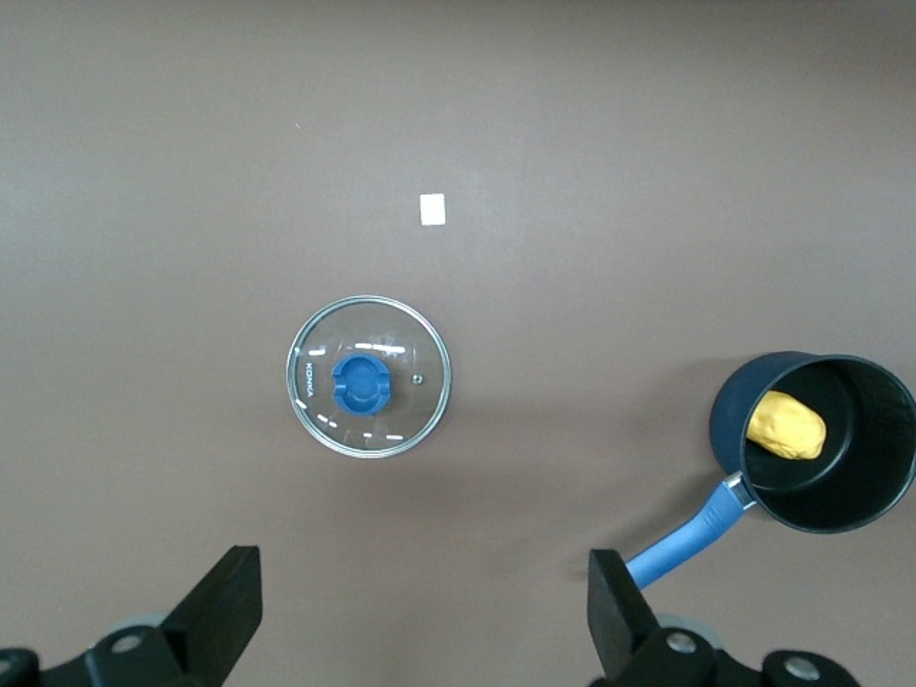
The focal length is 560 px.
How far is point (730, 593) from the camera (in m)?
0.606
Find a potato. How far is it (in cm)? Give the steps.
Pixel: (789, 427)
Edge pixels: (774, 453), (803, 404)
Size in pixels = √((803 - 774)² + (453 - 404)²) = 57 px
Physical size ≈ 5.6 cm
Depth = focal length × physical size / size in pixels = 560 × 5.6 / 57 = 55.0 cm
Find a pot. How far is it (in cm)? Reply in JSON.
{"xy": [876, 473], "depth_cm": 53.9}
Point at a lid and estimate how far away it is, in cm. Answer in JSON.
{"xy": [371, 377], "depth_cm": 53.2}
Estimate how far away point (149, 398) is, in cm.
58.8
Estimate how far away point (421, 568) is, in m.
0.606
